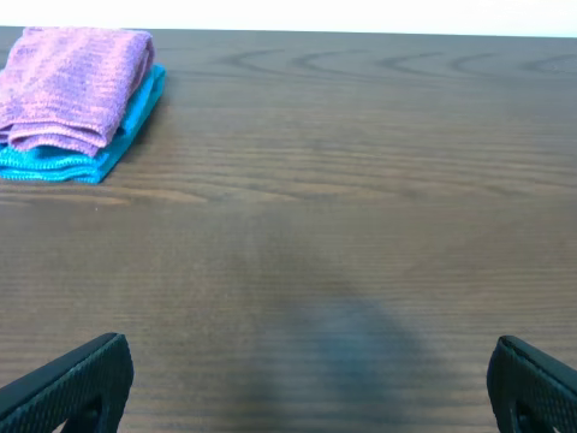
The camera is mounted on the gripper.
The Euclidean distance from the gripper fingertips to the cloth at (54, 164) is 0.30 m.
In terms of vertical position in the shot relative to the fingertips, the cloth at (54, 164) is further up.
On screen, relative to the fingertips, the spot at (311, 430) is lower.
